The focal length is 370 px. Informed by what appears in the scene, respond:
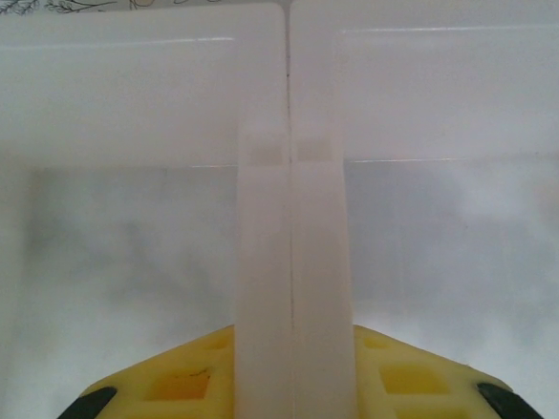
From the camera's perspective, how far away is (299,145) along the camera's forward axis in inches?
2.85

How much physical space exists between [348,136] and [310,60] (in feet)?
0.183

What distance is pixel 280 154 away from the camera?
72 mm

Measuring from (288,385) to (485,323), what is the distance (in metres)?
0.104

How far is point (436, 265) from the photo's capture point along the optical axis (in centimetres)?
14.1

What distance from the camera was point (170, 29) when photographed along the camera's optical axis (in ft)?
0.264

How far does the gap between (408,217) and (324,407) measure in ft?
0.321

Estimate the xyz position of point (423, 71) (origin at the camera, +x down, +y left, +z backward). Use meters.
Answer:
(-0.034, -0.036, -0.091)

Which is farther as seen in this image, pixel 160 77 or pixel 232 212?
pixel 232 212

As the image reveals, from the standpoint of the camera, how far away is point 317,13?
0.079m

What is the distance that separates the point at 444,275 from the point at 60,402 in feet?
0.502

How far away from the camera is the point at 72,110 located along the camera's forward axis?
109 millimetres

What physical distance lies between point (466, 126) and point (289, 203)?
0.082m

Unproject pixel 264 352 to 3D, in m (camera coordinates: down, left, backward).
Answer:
(0.025, 0.003, -0.065)

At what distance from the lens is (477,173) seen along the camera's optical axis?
145 mm

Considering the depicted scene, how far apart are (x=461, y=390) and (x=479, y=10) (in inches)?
2.96

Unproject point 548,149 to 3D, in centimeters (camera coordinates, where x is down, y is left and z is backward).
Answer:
(-2.3, -10.3, -13.8)

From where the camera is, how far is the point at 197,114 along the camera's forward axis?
0.110 meters

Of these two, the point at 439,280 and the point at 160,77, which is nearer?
the point at 160,77

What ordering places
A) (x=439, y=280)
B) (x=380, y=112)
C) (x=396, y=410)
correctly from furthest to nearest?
(x=439, y=280) → (x=380, y=112) → (x=396, y=410)

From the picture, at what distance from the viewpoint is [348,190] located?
0.148 m

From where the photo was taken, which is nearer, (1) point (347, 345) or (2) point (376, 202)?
(1) point (347, 345)

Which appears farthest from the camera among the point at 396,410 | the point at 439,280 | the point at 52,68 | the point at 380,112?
the point at 439,280
